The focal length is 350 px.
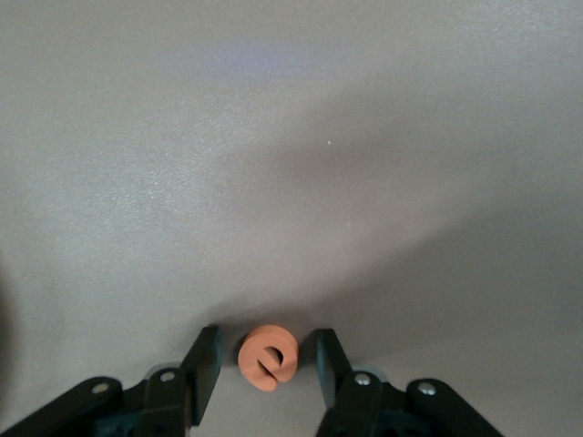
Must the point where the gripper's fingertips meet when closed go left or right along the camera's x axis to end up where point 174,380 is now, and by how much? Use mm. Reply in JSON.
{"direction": "left", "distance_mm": 28}

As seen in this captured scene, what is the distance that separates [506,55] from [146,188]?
0.15 m

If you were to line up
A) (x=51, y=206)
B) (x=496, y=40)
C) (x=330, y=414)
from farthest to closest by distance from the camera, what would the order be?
(x=51, y=206) > (x=496, y=40) > (x=330, y=414)

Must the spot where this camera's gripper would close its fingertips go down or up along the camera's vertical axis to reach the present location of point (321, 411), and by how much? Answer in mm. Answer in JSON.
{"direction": "down", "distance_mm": 27}

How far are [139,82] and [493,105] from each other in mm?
139

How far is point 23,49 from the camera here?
0.14 metres

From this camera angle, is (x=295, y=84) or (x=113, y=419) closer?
(x=113, y=419)

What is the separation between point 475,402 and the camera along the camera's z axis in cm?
15.3

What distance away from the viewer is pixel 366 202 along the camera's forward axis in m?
0.14

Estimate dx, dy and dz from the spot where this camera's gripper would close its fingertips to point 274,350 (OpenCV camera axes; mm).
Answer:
(3, -5, -16)

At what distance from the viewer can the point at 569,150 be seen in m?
0.14

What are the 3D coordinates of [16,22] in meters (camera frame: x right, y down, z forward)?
(-0.111, -0.080, 0.141)

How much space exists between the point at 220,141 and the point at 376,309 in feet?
0.31

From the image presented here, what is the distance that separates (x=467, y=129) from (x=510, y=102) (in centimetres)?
1.8

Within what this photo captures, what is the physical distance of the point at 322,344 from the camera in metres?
0.14

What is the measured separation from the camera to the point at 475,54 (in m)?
0.13

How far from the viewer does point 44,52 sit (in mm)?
142

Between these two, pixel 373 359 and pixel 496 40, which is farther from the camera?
pixel 373 359

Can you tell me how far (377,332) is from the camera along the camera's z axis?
0.15 meters

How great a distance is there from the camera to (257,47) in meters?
0.14

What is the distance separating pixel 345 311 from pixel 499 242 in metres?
0.07

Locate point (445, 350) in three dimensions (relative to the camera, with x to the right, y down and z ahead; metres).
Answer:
(0.065, 0.056, 0.150)

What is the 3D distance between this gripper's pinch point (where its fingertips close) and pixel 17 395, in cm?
12.4

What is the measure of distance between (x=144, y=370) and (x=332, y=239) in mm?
106

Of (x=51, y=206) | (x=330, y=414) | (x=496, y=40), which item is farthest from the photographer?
(x=51, y=206)

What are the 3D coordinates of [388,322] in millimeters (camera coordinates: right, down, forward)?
(40, 44, 150)

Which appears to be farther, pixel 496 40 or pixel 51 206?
pixel 51 206
